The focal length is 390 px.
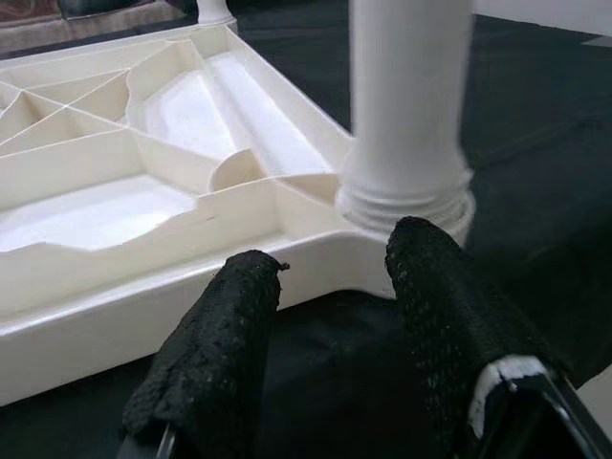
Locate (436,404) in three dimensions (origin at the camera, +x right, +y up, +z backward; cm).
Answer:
(2.2, -3.1, -6.8)

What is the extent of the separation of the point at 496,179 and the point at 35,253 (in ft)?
0.742

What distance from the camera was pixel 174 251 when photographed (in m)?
0.166

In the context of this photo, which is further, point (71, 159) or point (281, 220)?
point (71, 159)

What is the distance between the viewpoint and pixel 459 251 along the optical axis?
0.079 meters

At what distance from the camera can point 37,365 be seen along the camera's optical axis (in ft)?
0.426

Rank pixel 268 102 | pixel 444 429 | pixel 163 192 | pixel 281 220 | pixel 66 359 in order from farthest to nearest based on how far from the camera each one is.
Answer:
pixel 268 102, pixel 163 192, pixel 281 220, pixel 66 359, pixel 444 429

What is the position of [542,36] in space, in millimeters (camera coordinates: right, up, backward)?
(266, 218, -442)

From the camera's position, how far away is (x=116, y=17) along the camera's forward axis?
902mm

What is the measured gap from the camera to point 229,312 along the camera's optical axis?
0.068m

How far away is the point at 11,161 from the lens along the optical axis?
0.222 metres

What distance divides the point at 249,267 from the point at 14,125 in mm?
298

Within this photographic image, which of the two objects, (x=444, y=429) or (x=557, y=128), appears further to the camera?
(x=557, y=128)

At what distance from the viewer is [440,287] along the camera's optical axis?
0.228 ft

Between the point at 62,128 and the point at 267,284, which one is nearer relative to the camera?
the point at 267,284

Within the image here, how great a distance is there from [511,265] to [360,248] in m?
0.072

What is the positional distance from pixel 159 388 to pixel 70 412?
10.3cm

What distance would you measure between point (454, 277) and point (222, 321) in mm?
41

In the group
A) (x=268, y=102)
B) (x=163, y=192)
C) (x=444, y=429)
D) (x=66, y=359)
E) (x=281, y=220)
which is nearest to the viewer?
(x=444, y=429)

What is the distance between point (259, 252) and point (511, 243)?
132 mm

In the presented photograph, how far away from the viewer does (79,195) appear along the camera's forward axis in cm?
23.4

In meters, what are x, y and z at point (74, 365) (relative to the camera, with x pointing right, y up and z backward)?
(-0.082, -0.048, -0.134)

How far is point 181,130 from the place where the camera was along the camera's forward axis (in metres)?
0.284
